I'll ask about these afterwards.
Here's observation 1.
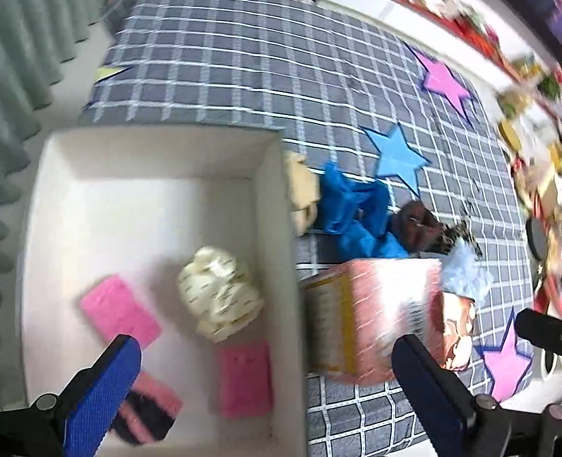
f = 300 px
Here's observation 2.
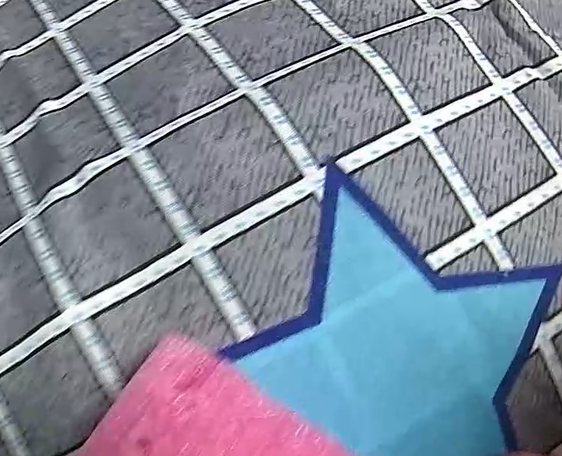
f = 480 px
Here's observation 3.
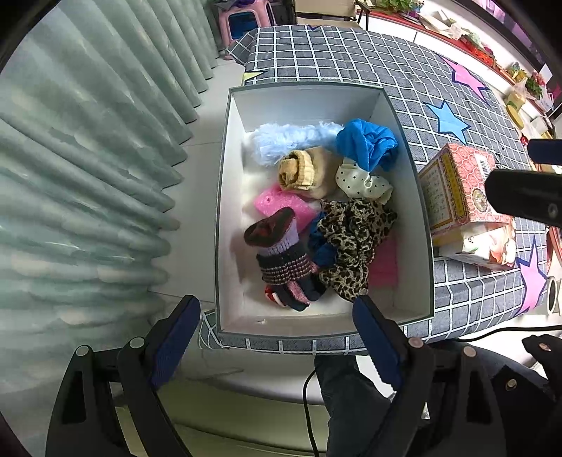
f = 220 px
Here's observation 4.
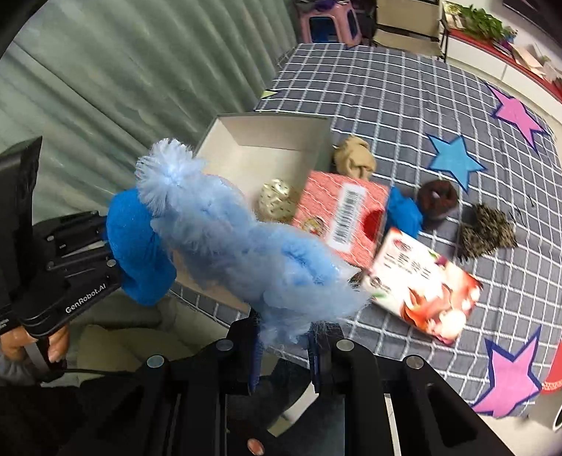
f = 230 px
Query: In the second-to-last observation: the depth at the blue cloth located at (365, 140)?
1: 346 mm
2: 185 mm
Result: 2
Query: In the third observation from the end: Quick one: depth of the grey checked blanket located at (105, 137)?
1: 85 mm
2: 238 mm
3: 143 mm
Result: 3
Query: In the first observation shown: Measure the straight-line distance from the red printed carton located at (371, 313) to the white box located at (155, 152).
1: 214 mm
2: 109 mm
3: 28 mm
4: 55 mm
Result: 1
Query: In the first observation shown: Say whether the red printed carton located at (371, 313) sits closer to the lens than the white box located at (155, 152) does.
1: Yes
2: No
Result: 1
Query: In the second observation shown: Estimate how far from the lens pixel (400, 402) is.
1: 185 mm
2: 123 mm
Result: 2
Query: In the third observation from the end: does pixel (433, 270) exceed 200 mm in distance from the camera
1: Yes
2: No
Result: 2
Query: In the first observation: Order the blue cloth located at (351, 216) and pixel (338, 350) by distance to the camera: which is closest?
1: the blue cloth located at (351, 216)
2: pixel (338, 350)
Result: 2
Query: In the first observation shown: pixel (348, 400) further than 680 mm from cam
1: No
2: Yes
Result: 1
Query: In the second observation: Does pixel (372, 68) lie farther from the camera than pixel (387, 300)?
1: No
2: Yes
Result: 2
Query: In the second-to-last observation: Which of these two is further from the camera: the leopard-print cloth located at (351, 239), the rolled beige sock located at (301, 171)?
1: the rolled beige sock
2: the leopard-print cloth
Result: 1
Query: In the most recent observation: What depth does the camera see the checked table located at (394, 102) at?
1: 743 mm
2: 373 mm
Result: 2
